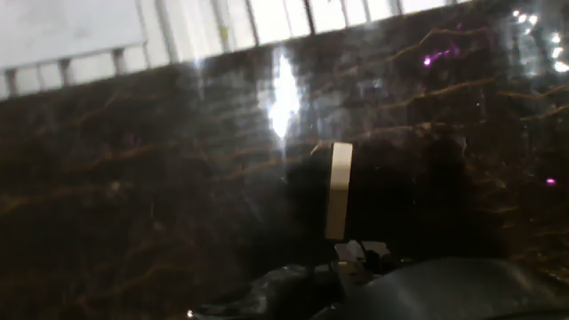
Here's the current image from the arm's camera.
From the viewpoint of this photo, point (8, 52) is 0.278 metres away.
